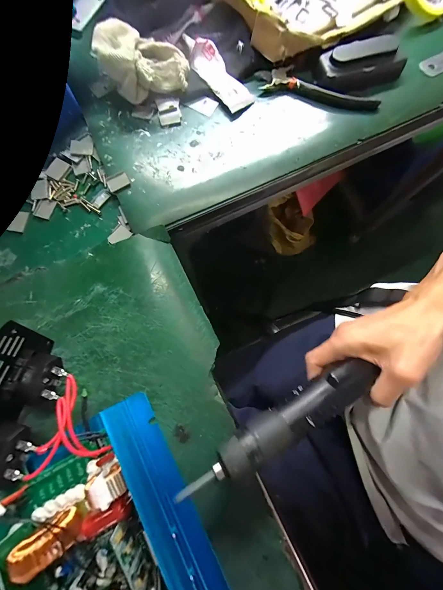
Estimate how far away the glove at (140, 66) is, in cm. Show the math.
Opposite edges: (91, 42), (187, 87)
Actual size across the view: about 11.7 cm
Size in the image = sqrt((187 - 91)^2 + (87 - 42)^2) = 106 px
Focal length: about 250 px
Distance = focal length * actual size / size in the image = 250 * 11.7 / 106 = 27.6 cm
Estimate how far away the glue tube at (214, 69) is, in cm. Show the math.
Opposite edges: (184, 33), (241, 110)
Actual size across the view: about 11.6 cm
Size in the image = sqrt((241 - 184)^2 + (110 - 33)^2) = 96 px
Distance = focal length * actual size / size in the image = 250 * 11.6 / 96 = 30.2 cm
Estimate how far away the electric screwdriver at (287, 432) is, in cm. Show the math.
Opposite edges: (174, 501), (373, 364)
Actual size across the view: about 21.4 cm
Size in the image = sqrt((373 - 174)^2 + (501 - 364)^2) = 242 px
Distance = focal length * actual size / size in the image = 250 * 21.4 / 242 = 22.1 cm
